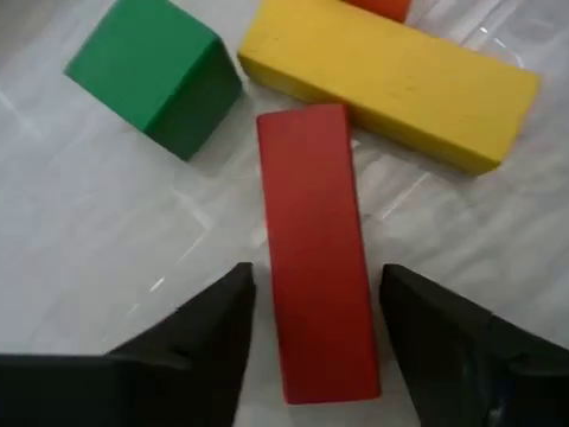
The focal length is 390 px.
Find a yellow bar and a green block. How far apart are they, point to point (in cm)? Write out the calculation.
Yellow bar: at (388, 77), depth ≈ 9.4 cm
Green block: at (152, 71), depth ≈ 8.8 cm
Difference across the image ≈ 5.6 cm
Depth difference = 9.4 - 8.8 = 0.6 cm
Straight-line distance = √(difference across the image² + depth difference²) = √(5.6² + 0.6²) = 5.6 cm
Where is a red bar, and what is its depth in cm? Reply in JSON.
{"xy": [318, 248], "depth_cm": 9.3}
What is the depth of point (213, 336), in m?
0.07
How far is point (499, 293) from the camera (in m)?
0.10
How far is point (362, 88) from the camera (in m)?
0.10
